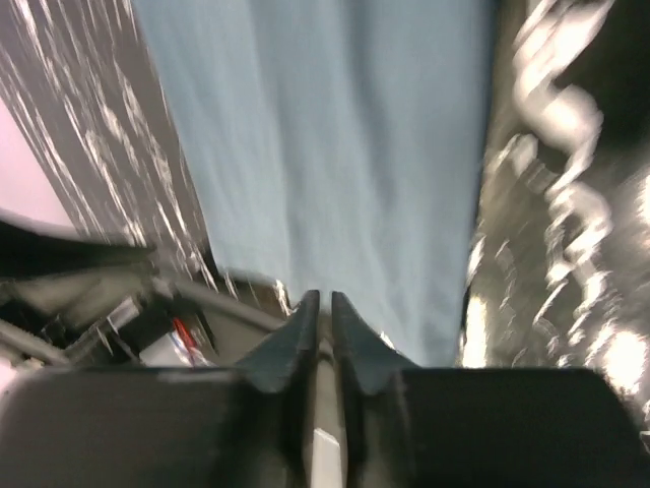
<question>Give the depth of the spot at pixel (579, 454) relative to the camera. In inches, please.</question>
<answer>1.2 in.</answer>
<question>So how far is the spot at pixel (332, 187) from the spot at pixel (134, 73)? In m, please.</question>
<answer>0.206 m.</answer>
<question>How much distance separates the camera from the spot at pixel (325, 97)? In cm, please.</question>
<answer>21.5 cm.</answer>
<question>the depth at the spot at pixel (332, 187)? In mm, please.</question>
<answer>243 mm.</answer>
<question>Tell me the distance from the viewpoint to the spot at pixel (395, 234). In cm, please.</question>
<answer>23.3 cm.</answer>
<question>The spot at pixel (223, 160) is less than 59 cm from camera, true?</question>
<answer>Yes.</answer>
